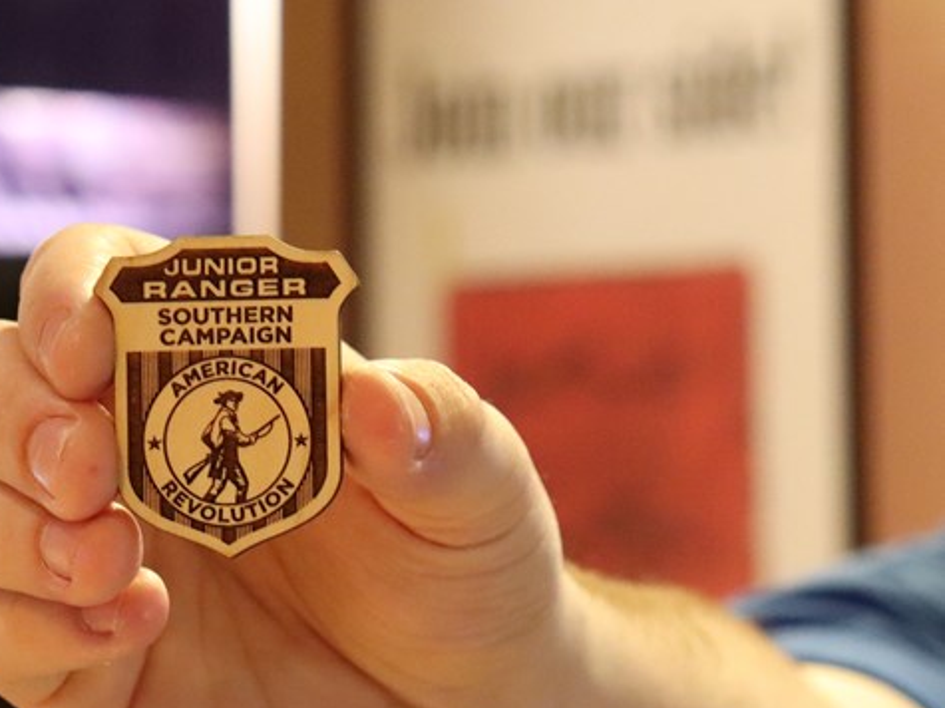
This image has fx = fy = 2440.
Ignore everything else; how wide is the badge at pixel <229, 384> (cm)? approx. 4.3 centimeters
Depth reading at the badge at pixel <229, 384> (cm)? approx. 47.7 centimeters
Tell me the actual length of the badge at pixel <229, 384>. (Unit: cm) approx. 6.2 centimeters
